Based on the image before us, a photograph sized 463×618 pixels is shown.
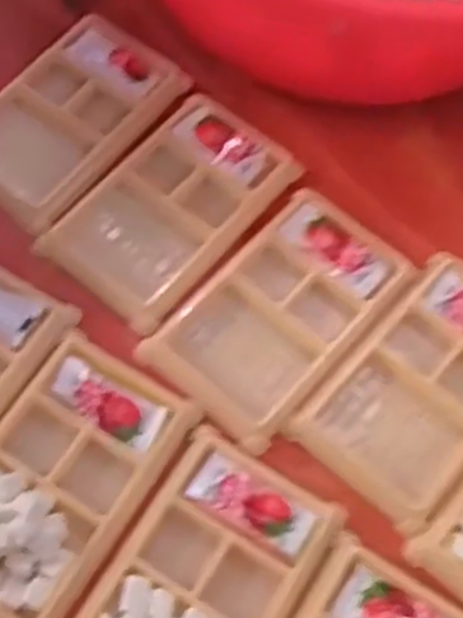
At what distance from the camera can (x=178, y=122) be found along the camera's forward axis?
1.567ft

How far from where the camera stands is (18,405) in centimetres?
39.2

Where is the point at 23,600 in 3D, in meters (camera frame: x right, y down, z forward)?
(-0.090, 0.127, 0.349)

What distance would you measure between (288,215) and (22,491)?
206 millimetres

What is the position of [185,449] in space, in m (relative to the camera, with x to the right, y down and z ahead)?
(-0.023, 0.068, 0.398)

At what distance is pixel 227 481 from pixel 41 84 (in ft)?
0.84

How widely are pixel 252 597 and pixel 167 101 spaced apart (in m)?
0.28

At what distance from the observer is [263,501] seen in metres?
0.38

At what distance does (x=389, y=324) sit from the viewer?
1.442 ft

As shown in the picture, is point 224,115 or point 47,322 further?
point 224,115

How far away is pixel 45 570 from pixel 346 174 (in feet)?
0.90

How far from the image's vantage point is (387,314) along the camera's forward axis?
441mm

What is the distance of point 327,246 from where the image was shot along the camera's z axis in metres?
0.45

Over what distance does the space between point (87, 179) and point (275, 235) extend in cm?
10.6

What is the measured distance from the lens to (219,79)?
507 mm

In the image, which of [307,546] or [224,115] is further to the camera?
[224,115]

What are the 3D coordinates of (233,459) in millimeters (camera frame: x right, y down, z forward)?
(0, 72, 395)

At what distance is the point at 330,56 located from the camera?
0.42 meters

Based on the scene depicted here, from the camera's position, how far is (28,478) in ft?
1.22

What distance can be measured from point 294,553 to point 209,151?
22.4cm
